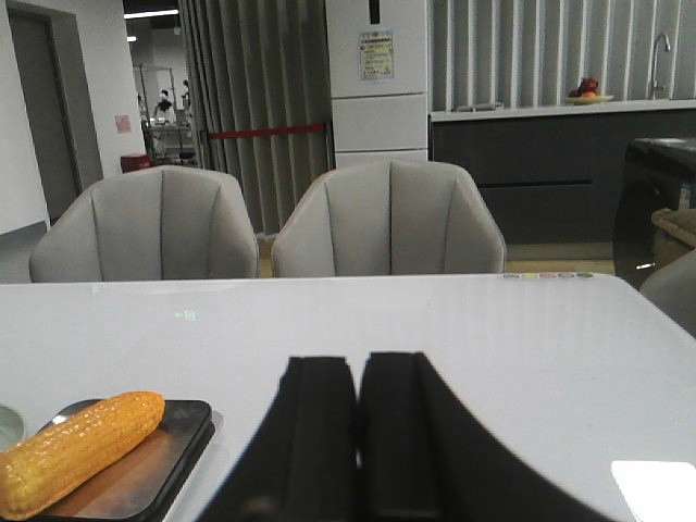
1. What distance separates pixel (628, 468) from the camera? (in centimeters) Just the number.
41.5
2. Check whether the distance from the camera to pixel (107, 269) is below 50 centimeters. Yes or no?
No
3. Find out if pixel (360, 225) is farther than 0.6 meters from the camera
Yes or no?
Yes
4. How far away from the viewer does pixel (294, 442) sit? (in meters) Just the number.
0.084
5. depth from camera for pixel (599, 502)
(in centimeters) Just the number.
38.3
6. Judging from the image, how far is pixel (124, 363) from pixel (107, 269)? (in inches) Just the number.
24.8
